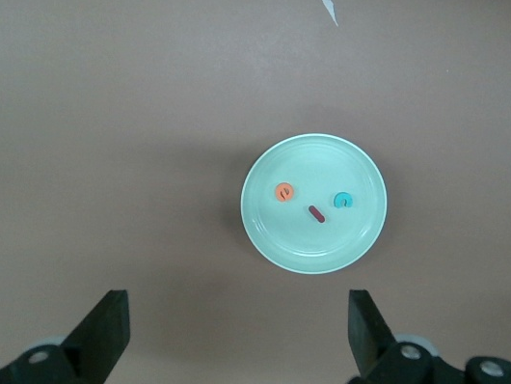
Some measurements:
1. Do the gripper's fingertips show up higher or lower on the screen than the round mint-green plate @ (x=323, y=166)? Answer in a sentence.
In the picture, the gripper's fingertips appear lower than the round mint-green plate @ (x=323, y=166).
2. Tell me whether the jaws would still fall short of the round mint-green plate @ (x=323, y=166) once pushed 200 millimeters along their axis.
Yes.
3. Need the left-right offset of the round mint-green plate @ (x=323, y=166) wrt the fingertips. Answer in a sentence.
That's 92 millimeters to the right.
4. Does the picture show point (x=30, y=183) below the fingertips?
No.
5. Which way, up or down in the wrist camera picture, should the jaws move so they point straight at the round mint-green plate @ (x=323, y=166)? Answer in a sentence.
Go up.
